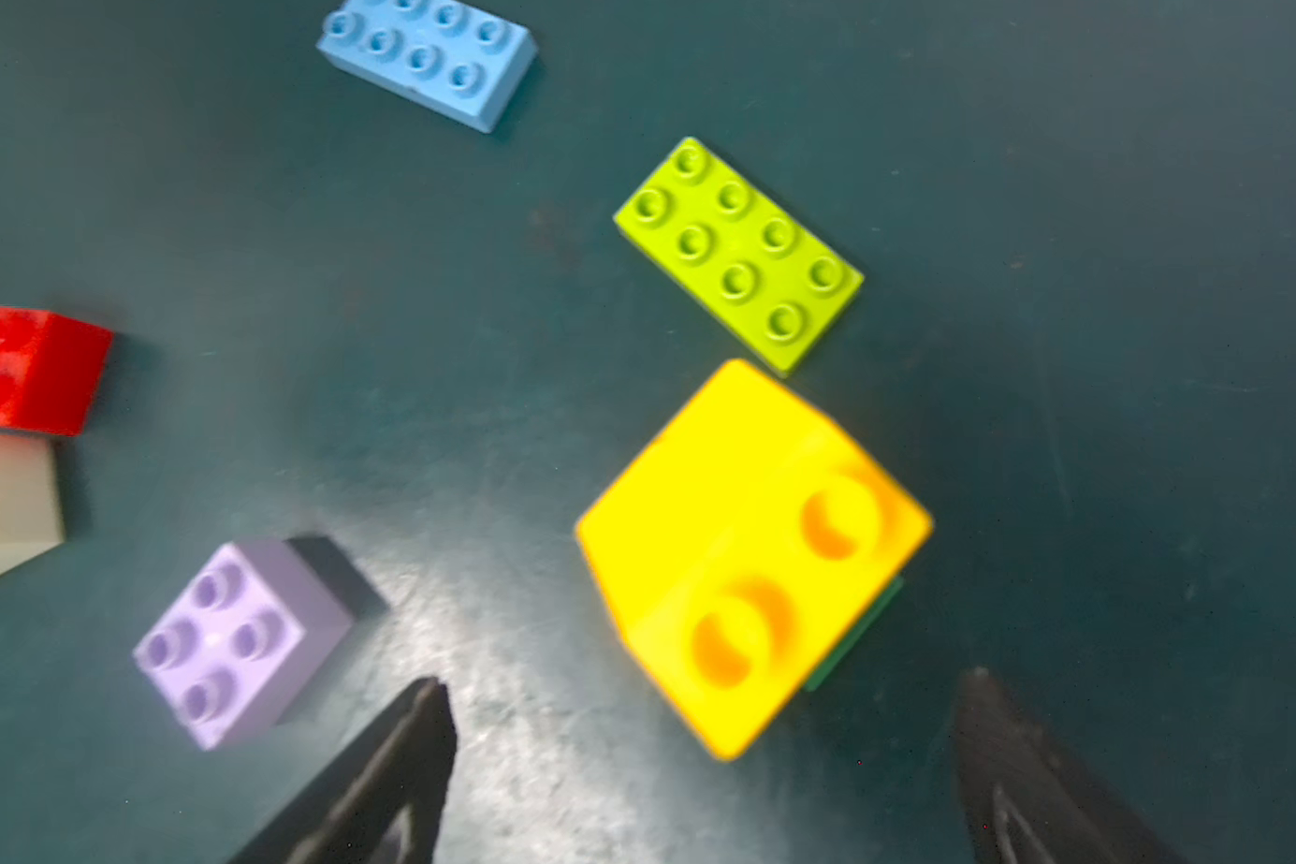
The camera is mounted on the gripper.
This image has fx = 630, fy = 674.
- Which way across the photo must the blue brick at (440, 51) be dragged so that it reaches the yellow brick at (745, 539)? Answer right or left.
- right
- Consider the lilac brick at (240, 644). Is the blue brick at (440, 51) to its right or its left in the image?
- right
- Image question: is the yellow brick at (745, 539) up or down from the blue brick at (440, 51)?
- down
